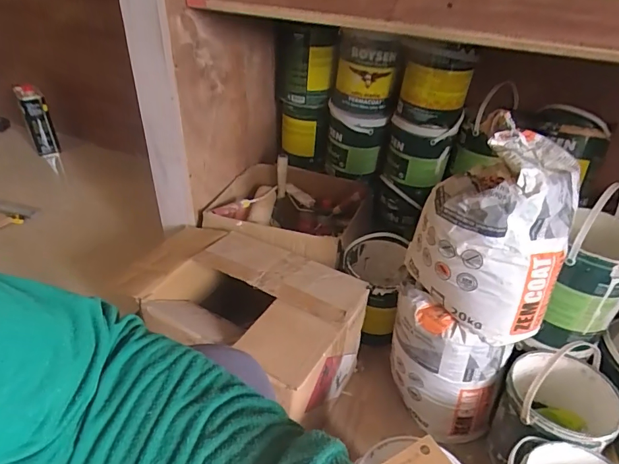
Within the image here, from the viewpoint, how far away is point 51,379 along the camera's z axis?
0.787ft

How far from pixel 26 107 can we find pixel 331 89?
1385mm

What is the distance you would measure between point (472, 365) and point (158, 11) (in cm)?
91.1

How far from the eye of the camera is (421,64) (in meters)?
0.876

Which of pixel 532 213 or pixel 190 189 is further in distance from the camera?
pixel 190 189

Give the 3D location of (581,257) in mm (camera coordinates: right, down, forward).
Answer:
(434, 40, 665)

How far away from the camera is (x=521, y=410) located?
2.223ft

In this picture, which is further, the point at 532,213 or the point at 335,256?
the point at 335,256

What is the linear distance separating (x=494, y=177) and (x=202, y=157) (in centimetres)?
70.5

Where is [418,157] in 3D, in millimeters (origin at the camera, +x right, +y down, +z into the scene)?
(274, -186, 1044)

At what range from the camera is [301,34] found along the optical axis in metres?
0.942

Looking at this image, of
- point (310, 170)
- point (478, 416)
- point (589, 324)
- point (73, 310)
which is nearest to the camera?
point (73, 310)

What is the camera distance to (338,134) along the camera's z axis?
1115 mm

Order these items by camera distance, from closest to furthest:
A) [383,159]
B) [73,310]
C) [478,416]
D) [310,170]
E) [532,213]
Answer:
[73,310] → [532,213] → [478,416] → [383,159] → [310,170]

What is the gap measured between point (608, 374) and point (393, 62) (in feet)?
2.450

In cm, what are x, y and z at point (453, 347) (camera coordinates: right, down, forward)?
(23.8, 19.1, 68.8)

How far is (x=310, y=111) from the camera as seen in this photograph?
114.0 cm

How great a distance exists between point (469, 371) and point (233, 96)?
0.847 meters

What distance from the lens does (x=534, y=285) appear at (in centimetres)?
61.7

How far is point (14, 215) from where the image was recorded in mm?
1415

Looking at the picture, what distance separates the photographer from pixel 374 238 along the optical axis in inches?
39.89

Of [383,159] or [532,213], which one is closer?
[532,213]

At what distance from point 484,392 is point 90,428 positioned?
702 mm
